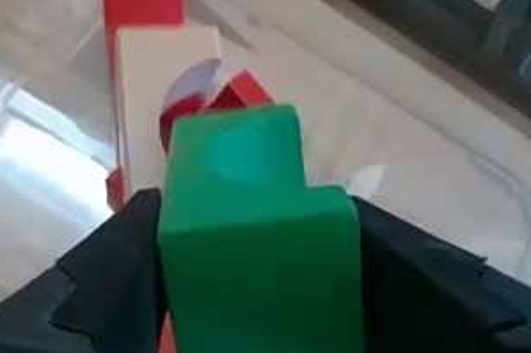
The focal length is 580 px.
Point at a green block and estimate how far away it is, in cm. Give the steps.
Pixel: (254, 238)
Edge pixels: (160, 251), (359, 242)
Span in pixels = sqrt((359 - 160)^2 + (251 - 242)^2) = 199 px
Real span: about 3.2 cm
Depth = focal length * real span / span in pixels = 580 * 3.2 / 199 = 9.3 cm
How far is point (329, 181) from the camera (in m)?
0.224
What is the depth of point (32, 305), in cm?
6.6
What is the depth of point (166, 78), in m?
0.185
